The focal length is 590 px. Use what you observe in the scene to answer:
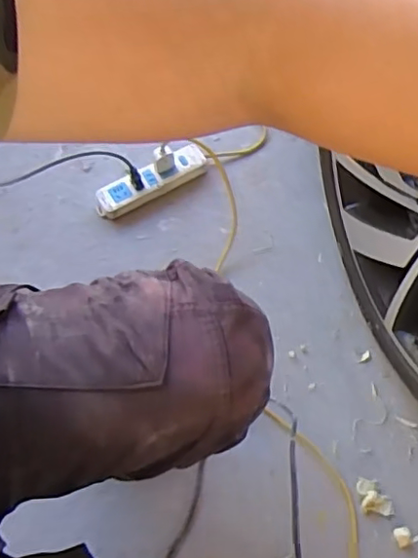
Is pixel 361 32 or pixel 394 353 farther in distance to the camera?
pixel 394 353

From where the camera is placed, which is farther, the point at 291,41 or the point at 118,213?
the point at 118,213

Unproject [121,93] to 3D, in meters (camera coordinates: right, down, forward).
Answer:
(-0.032, -0.070, 0.220)

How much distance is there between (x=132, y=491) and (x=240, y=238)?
16.62 inches

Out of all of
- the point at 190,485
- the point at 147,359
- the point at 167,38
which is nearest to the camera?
the point at 167,38

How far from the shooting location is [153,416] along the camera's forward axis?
443 millimetres

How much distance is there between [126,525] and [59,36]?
0.767 metres

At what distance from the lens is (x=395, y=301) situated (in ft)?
2.697

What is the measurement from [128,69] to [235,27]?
0.043m

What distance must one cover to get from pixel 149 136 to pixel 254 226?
0.765 meters

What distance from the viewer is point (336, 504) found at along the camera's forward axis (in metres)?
0.821

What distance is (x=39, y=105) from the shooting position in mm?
220

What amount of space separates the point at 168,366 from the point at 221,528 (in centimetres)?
49.3

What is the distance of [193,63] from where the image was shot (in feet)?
0.712

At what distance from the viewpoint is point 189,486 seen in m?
0.866

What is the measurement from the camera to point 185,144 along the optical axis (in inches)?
40.81

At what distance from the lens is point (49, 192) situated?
1.045 m

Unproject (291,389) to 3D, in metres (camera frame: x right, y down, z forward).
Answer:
(0.126, 0.165, 0.890)

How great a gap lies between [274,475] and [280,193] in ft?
1.562

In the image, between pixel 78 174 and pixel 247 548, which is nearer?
pixel 247 548

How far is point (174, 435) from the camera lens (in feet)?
1.478

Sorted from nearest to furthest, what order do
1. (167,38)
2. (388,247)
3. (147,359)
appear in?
(167,38)
(147,359)
(388,247)

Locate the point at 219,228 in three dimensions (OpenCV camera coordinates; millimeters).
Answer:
(20, -88, 1010)
